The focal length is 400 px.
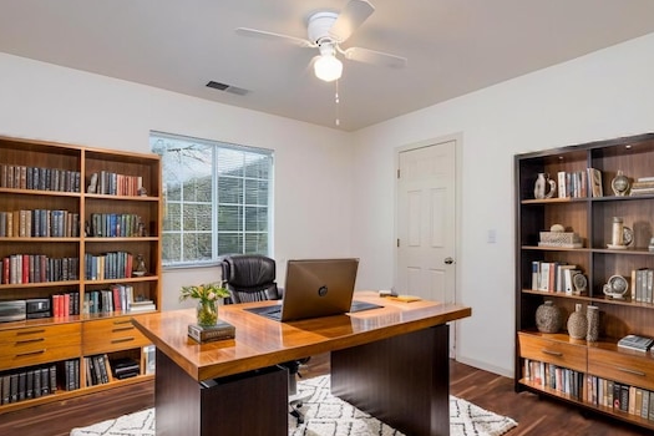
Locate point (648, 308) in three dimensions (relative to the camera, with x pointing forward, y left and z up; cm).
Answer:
(241, -202, -57)

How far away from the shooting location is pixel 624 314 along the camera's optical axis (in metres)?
2.68

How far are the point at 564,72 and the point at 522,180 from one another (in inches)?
34.7

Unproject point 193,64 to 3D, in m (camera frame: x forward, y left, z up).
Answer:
(3.20, 1.02, 1.18)

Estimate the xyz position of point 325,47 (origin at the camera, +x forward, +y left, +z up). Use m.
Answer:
(2.43, 0.00, 1.00)

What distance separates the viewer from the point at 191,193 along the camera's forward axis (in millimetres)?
4025

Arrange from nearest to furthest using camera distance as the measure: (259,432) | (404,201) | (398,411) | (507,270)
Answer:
1. (259,432)
2. (398,411)
3. (507,270)
4. (404,201)

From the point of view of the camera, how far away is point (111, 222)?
10.9ft

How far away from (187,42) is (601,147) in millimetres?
2882

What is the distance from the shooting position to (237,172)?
14.2 ft

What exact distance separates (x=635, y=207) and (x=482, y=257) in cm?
124

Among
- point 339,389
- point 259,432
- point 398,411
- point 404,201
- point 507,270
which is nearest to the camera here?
point 259,432

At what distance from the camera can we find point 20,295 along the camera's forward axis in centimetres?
312

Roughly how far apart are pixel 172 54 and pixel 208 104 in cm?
103

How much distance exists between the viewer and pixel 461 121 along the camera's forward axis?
12.5 feet

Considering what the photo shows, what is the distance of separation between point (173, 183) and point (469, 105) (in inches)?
114

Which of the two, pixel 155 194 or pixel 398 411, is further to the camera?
pixel 155 194

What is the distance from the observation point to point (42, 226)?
3.03 metres

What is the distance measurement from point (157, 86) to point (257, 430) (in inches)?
125

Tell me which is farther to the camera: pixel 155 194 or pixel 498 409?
pixel 155 194

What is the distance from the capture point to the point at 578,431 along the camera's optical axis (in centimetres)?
234

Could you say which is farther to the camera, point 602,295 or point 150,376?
point 150,376

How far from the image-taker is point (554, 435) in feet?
7.55
